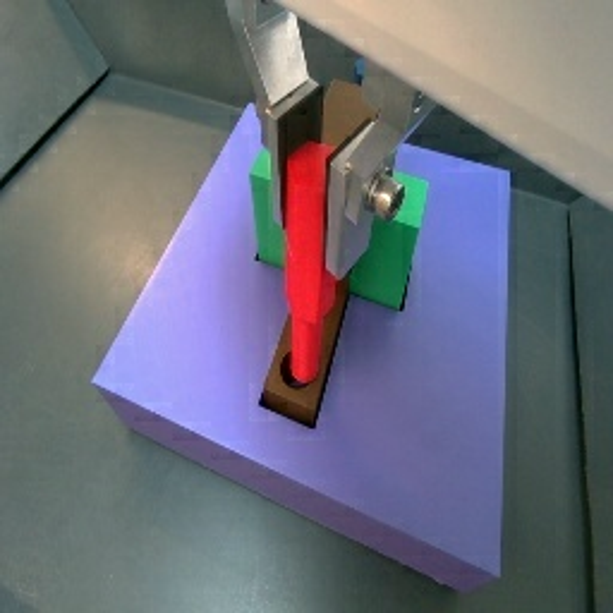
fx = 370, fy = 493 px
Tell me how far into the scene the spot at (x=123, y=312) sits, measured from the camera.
I'd say 12.1 inches.

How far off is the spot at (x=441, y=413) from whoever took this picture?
Roughly 8.2 inches.

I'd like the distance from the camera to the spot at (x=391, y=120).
The depth is 4.6 inches.

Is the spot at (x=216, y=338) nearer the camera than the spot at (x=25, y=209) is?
yes

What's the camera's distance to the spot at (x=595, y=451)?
About 9.5 inches.

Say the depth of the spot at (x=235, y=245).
Its depth is about 10.5 inches.

